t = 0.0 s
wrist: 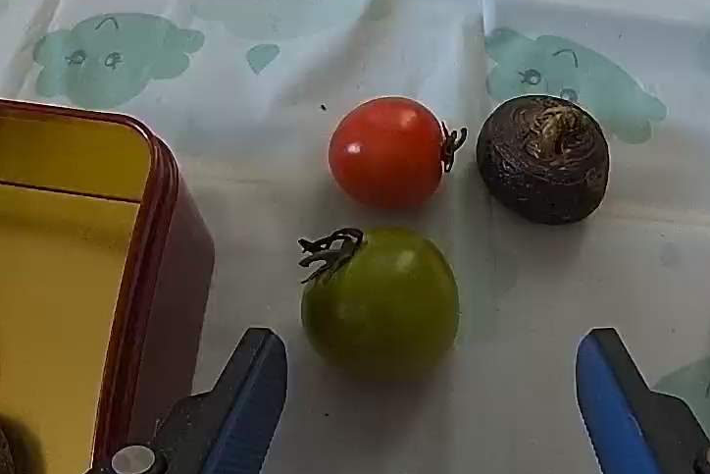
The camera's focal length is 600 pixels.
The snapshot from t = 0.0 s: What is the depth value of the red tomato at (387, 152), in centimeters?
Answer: ~15.5 cm
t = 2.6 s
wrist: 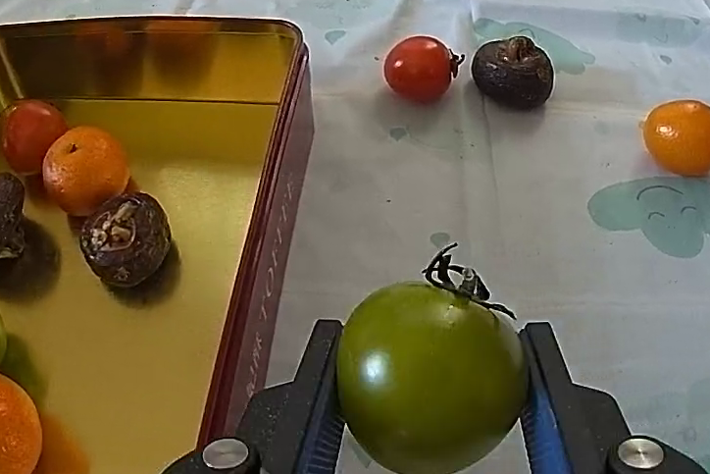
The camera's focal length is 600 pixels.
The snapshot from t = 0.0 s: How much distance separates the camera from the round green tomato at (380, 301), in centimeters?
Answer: ~12.9 cm
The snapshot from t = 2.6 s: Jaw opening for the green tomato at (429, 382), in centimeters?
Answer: ~3.5 cm
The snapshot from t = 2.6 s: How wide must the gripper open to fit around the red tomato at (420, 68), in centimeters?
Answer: ~3.3 cm
